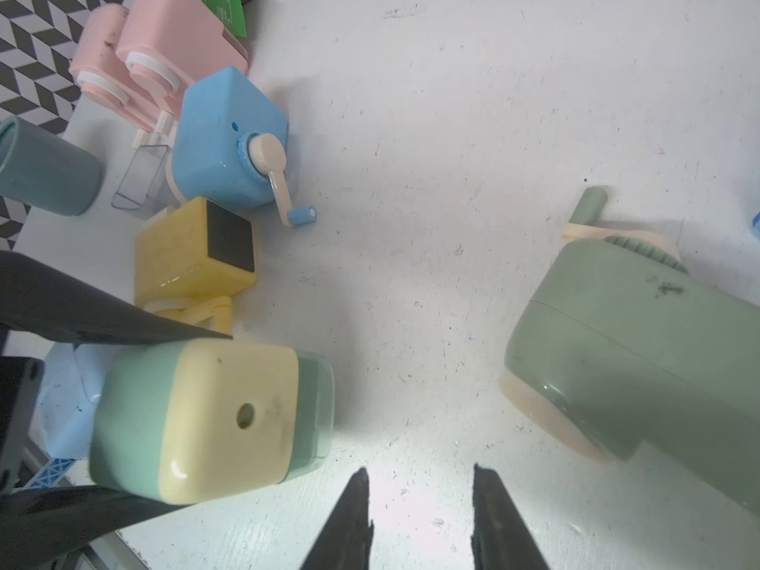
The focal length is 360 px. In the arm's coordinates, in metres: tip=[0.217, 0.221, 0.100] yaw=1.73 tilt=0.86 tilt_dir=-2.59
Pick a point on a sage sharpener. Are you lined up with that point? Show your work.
Sage sharpener: pixel (667, 384)
Going straight down, the gripper lands at: (482, 446)
Offset right in the image ≈ 0.068 m
Offset up in the image ≈ 0.024 m
Image right, in the arm's axes = (cos(yaw), sin(yaw)) = (cos(1.73), sin(1.73)) = (-0.159, 0.987)
Image up, in the arm's axes = (-sin(yaw), cos(yaw)) = (-0.987, -0.159)
Move = offset right * image right + offset up * image up = 0.068 * (-0.159, 0.987) + 0.024 * (-0.987, -0.159) = (-0.035, 0.063) m
Target = tip + move = (0.217, 0.221) + (-0.035, 0.063) = (0.182, 0.284) m
Distance to move = sqrt((-0.035)^2 + 0.063^2) = 0.072 m
Lined up (within 0.02 m)? 0.072 >= 0.02, so no
